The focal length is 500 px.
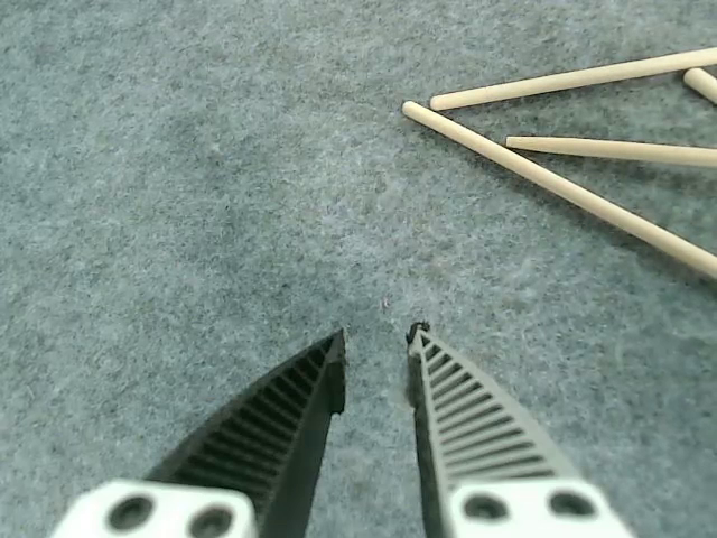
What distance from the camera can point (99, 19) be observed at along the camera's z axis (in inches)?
9.96

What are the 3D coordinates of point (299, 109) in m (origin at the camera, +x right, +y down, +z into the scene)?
(-0.024, -0.065, 0.207)

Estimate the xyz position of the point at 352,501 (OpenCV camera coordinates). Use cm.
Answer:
(-0.2, 7.2, 15.6)

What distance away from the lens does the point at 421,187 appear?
18.4 cm

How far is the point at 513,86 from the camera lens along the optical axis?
18.4cm

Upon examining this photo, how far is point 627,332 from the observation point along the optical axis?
15.3 centimetres

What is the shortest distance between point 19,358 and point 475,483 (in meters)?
0.19

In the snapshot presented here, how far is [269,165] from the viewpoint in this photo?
202 mm

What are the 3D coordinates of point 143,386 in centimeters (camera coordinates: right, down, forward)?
(-7.8, 4.3, 18.4)

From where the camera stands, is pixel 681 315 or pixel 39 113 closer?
pixel 681 315

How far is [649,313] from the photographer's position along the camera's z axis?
0.15m

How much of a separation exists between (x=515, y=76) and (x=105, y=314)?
180mm

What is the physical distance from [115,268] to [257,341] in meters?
0.07

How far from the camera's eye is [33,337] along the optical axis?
0.20 m

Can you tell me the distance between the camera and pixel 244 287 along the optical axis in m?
0.19

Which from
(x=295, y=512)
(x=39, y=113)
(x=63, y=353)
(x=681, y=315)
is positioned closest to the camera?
(x=295, y=512)

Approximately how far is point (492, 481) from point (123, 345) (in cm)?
15.5

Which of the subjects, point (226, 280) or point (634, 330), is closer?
point (634, 330)

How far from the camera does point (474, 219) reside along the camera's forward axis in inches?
6.90

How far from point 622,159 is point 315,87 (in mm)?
119

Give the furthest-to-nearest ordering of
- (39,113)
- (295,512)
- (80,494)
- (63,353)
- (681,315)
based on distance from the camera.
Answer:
(39,113) → (63,353) → (80,494) → (681,315) → (295,512)

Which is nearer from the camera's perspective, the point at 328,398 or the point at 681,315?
the point at 328,398

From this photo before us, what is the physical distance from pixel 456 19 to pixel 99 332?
0.19m
